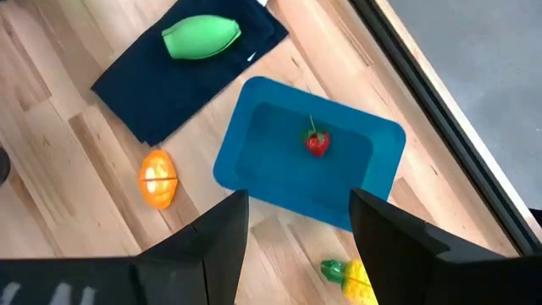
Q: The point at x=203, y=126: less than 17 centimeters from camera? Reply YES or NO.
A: NO
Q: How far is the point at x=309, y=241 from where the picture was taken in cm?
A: 35.5
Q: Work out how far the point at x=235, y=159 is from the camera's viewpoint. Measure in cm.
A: 35.5
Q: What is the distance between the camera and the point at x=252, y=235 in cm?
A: 35.4
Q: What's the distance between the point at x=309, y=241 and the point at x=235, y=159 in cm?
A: 14.3
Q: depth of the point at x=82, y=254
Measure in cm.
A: 35.0
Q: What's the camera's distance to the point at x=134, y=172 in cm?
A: 35.7
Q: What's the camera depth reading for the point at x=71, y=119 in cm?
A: 36.2
